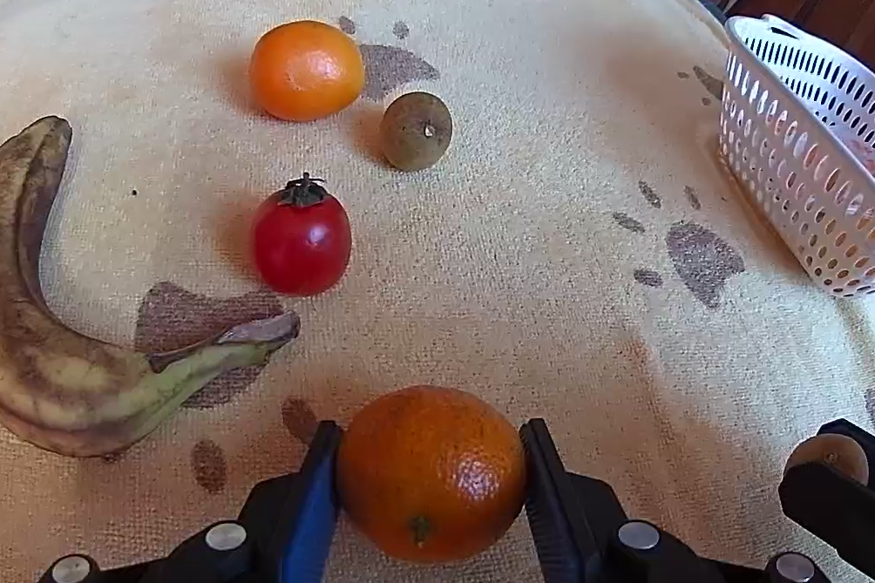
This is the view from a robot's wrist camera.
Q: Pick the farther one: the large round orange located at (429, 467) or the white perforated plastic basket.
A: The white perforated plastic basket
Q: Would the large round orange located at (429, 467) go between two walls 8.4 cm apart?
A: Yep
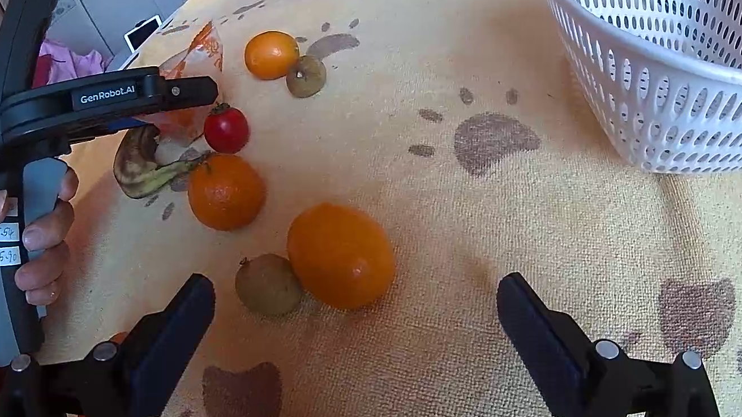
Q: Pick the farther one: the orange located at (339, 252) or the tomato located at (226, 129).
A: The tomato
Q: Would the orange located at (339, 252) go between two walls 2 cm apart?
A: Nope
